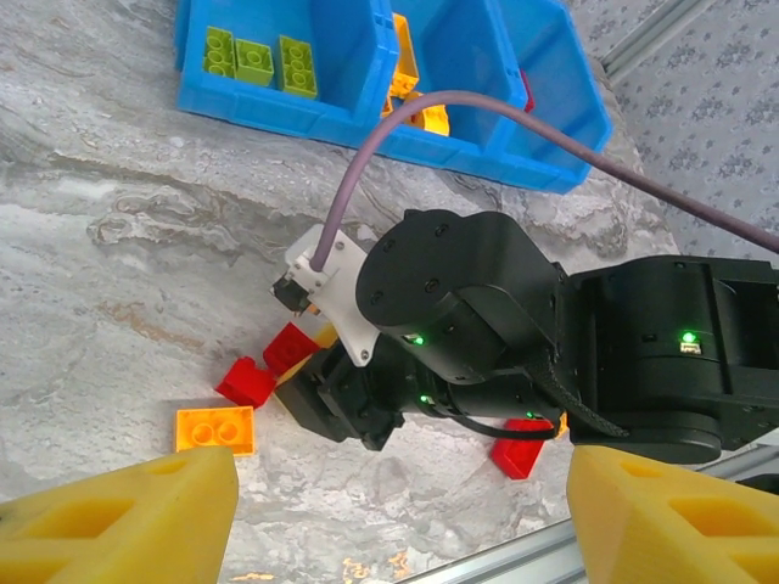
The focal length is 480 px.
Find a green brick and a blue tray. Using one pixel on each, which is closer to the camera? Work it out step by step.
Green brick: at (252, 55), depth ≈ 43.2 cm
Blue tray: at (471, 43), depth ≈ 52.7 cm
Depths: 43.2 < 52.7
Closer to the camera: green brick
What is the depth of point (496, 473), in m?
0.431
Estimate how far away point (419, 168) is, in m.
0.528
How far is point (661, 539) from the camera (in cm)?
6.1
